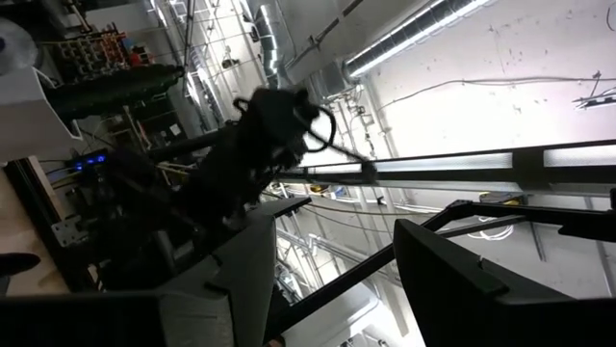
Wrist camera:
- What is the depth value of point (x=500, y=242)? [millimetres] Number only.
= 2509
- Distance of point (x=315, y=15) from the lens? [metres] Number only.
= 3.487
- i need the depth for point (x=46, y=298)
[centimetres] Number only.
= 3.5
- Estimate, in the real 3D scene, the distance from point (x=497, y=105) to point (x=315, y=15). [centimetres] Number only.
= 226.6
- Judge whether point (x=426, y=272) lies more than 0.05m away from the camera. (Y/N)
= Y.
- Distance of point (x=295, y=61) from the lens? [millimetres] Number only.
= 4083
